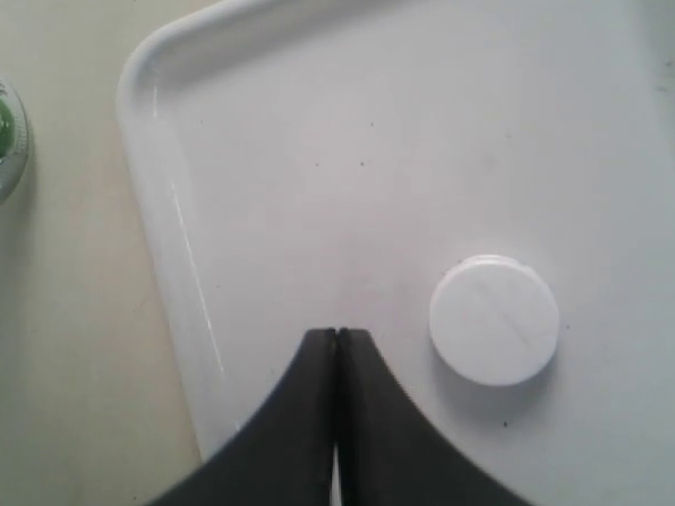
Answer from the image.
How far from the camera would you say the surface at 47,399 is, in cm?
22.9 centimetres
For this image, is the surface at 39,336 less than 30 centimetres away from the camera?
yes
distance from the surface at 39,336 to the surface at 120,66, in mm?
113 millimetres
